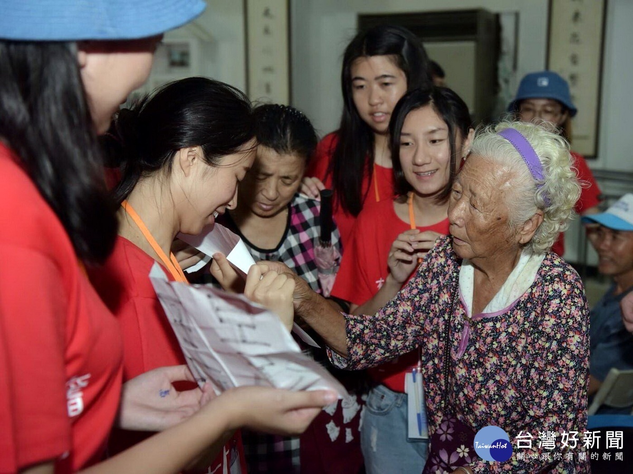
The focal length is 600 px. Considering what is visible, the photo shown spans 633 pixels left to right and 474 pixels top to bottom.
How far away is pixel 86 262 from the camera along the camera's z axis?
2.62ft

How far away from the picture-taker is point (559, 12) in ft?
15.9

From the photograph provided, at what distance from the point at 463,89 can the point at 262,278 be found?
13.8ft

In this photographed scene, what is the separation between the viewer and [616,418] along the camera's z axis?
6.66 feet

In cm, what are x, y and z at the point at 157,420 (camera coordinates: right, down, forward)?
(-27, 31, 102)

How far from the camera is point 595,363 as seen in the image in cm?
260

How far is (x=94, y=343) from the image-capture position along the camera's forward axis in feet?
2.56

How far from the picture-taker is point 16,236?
0.67 meters

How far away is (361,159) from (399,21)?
10.3 ft

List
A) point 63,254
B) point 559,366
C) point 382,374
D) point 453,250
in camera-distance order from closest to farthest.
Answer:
point 63,254 < point 559,366 < point 453,250 < point 382,374

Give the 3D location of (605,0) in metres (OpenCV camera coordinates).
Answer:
(2.27, -1.86, 4.75)

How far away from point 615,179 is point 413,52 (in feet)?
10.4

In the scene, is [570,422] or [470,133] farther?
[470,133]

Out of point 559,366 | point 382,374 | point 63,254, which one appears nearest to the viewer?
point 63,254

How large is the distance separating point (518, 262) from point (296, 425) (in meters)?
0.87

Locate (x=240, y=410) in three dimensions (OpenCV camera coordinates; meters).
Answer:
(-0.11, 0.26, 0.89)

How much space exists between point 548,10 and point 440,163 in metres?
3.55

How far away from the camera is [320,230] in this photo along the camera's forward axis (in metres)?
2.29

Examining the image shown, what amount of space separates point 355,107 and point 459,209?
1149mm

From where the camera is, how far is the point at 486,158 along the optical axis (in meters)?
1.50

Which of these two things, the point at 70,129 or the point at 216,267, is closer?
the point at 70,129

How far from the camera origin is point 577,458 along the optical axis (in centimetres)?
146

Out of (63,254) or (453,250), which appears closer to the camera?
(63,254)
